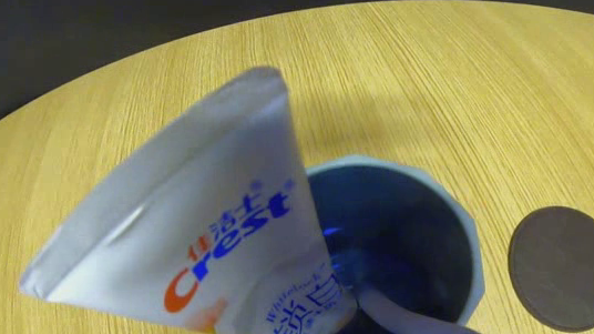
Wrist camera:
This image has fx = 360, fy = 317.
Between the cup near (393, 272) and the point at (580, 147), the one closer to the camera is the cup near (393, 272).
The distance from the camera to the point at (218, 39) comes out to 34.1 cm.
In camera coordinates, the dark round coaster near (566, 270) has a depth of 16.7 cm.
